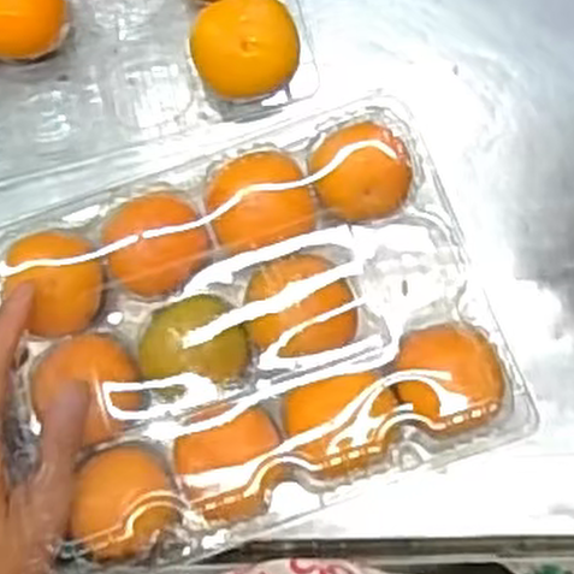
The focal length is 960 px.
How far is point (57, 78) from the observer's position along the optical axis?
48.8 centimetres

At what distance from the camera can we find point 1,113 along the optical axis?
1.570 feet

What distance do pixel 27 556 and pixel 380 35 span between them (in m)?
0.300

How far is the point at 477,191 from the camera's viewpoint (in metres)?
0.494

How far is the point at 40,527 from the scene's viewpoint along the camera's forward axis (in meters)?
0.416

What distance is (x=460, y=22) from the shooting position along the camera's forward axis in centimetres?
49.4

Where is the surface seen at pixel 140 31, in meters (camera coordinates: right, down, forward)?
(-0.077, -0.134, 0.488)

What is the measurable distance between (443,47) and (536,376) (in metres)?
0.173

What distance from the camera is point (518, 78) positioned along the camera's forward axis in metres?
0.490

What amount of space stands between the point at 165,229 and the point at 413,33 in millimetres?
171

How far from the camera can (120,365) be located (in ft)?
1.476

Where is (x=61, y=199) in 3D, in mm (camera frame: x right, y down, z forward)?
(-116, -46, 488)

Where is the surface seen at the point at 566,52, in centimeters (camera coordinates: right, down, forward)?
(14.5, -12.2, 49.2)

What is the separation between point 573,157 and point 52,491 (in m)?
0.297

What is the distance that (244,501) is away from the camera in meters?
0.412

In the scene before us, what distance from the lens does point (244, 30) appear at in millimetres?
442
